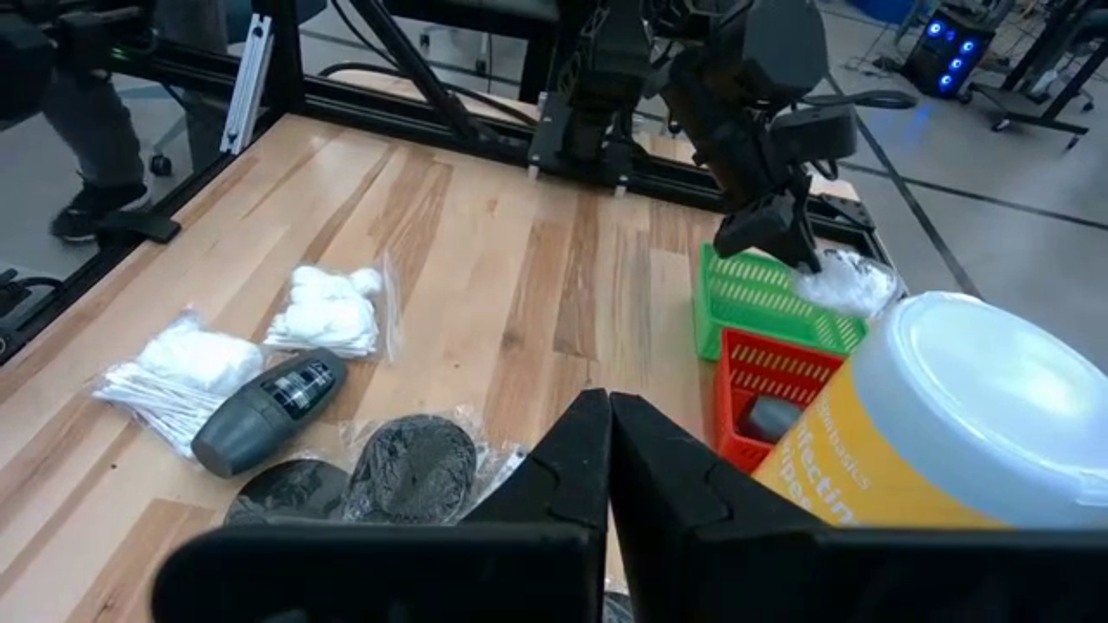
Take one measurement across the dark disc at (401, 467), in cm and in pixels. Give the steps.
Real size ≈ 7.4 cm
Edge pixels: (357, 465), (475, 473)
Size in pixels = sqrt((475 - 357)^2 + (473 - 465)^2) = 118 px
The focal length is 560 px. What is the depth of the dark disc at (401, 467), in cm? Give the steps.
Distance from the camera = focal length * real size / size in pixels = 560 * 7.4 / 118 = 35.1 cm
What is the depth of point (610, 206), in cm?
67.1
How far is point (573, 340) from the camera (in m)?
0.496
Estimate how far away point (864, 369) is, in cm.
24.5
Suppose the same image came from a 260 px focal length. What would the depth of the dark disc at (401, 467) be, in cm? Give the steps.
Distance from the camera = focal length * real size / size in pixels = 260 * 7.4 / 118 = 16.3 cm
